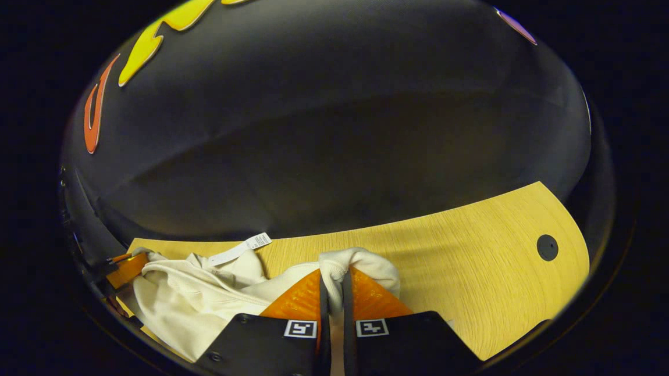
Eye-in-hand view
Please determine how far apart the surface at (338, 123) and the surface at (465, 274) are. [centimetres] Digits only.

23

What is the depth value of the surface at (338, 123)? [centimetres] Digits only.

17

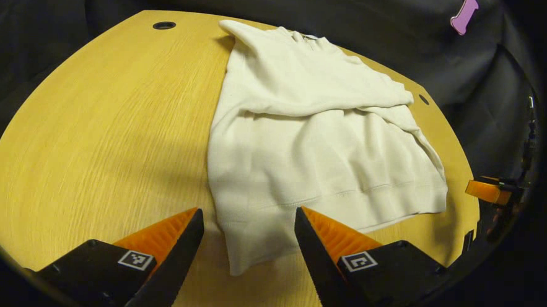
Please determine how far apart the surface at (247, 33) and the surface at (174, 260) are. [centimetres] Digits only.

33

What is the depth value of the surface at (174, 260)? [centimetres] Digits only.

8

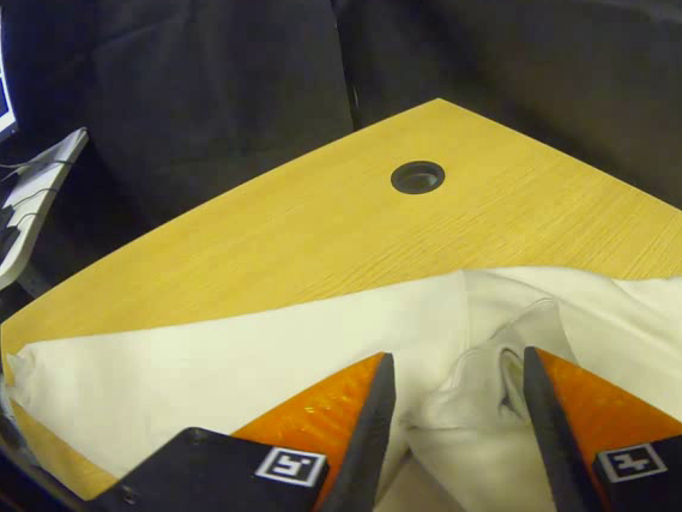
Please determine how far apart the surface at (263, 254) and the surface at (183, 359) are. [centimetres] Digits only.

13

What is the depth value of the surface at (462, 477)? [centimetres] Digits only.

16

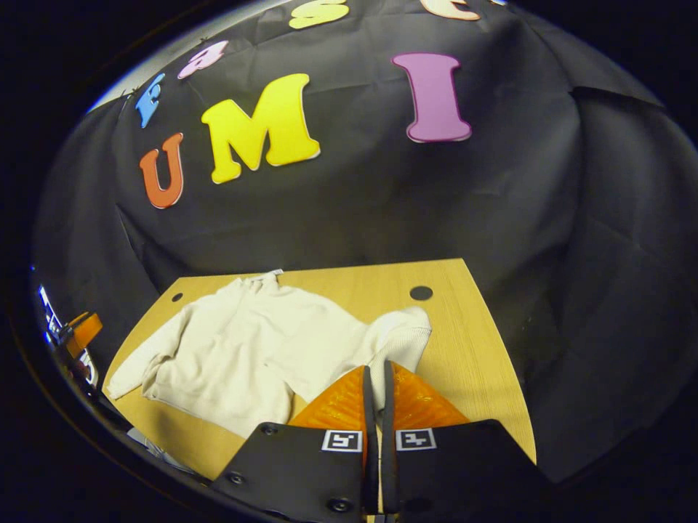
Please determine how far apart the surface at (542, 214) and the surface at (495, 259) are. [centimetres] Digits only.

21

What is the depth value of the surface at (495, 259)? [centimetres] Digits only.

59

